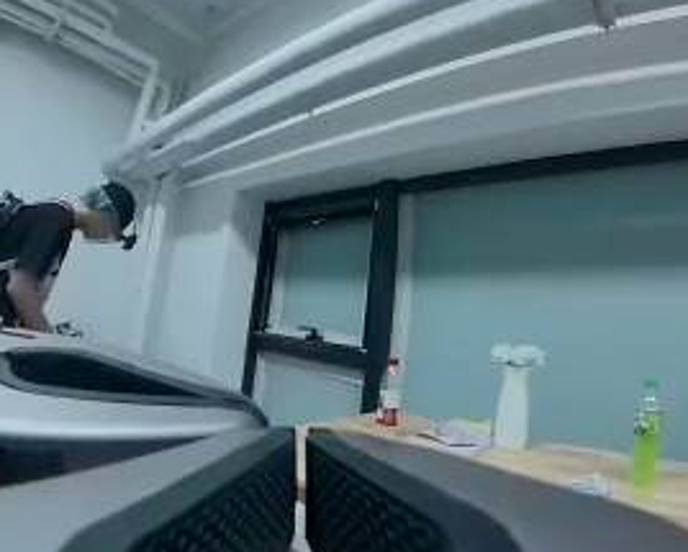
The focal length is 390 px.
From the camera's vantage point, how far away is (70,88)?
209.0 cm

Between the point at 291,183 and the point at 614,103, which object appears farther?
the point at 291,183

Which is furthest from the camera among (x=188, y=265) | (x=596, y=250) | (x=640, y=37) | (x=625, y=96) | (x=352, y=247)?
(x=188, y=265)

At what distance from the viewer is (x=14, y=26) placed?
1.74 metres

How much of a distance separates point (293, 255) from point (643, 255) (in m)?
1.73

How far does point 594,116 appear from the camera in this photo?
113.6 centimetres

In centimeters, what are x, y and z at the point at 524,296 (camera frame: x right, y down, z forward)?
(73.0, 8.8, 151.2)

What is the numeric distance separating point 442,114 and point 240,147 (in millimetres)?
968

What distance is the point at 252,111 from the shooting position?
149.3 centimetres

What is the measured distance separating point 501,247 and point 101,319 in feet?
7.85

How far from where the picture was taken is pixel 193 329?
7.092 feet

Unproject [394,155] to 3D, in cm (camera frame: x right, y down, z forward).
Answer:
(21.6, -50.6, 158.8)

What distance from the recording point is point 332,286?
2.07 meters

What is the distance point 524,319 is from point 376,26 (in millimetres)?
1210

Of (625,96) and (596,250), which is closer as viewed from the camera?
(625,96)

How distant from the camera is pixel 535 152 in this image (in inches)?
53.02

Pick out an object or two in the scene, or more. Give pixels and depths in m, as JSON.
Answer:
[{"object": "green bottle", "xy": [645, 440], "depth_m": 0.730}, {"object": "red-capped bottle", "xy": [388, 394], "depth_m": 1.102}, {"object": "white vase", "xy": [512, 399], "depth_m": 1.035}]

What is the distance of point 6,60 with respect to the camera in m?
1.73
